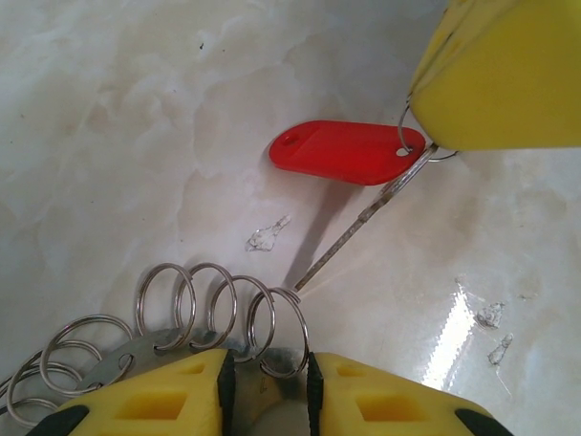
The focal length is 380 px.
**Question:** To place the red tag at the small scuff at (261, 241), which direction across the image would it travel, left or right?
**Answer:** left

**Question:** Relative to the photo, should the small scuff be pushed down or up so it arrives at the red tag?
**Answer:** up

